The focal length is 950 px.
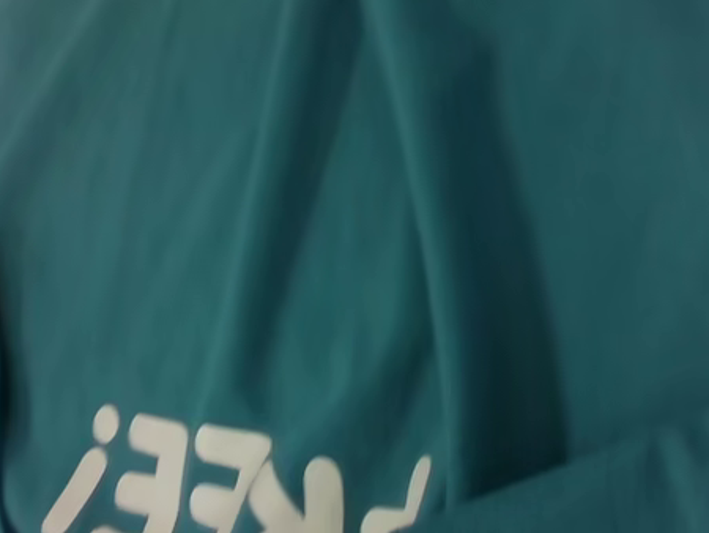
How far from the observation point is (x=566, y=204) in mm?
249

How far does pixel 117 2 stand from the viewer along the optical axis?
392 millimetres

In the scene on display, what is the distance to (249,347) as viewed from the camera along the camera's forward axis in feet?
1.037

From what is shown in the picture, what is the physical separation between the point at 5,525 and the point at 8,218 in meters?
0.129

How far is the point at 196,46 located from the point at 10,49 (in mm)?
121

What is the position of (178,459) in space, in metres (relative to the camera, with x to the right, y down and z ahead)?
(-0.062, 0.068, 0.333)

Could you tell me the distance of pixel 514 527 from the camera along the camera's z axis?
226mm

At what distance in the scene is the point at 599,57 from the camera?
0.819 ft

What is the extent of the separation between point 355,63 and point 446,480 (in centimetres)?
13.6

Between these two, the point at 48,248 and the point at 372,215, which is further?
the point at 48,248

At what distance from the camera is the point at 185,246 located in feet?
1.136

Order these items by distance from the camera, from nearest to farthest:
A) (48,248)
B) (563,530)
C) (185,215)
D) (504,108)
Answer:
(563,530)
(504,108)
(185,215)
(48,248)

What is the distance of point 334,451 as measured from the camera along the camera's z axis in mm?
283

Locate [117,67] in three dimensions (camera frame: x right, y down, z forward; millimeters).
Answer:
(-94, -79, 386)

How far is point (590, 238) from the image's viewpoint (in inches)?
9.62

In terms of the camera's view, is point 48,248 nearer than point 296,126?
No

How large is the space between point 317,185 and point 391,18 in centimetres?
5.6
